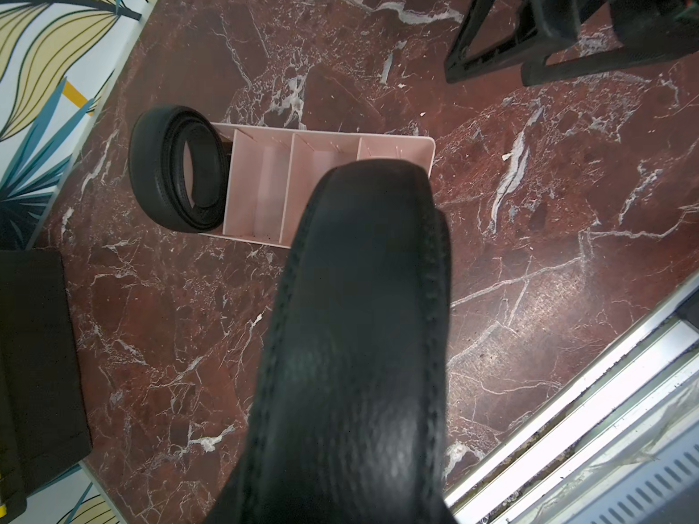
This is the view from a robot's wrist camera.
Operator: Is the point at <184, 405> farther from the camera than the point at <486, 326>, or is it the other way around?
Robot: The point at <184, 405>
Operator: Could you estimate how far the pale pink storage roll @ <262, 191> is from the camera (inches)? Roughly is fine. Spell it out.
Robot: Sixteen inches
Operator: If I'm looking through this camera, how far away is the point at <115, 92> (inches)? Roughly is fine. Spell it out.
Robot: Seventeen inches
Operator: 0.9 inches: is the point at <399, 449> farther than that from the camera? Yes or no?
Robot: Yes
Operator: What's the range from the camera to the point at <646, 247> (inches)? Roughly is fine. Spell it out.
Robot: Thirteen inches
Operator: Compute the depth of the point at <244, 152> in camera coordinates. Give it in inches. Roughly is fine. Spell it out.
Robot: Fourteen inches
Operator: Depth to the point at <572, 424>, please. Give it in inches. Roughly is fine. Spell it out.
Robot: Thirteen inches
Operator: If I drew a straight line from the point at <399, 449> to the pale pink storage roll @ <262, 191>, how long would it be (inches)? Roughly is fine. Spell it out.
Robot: Fifteen inches
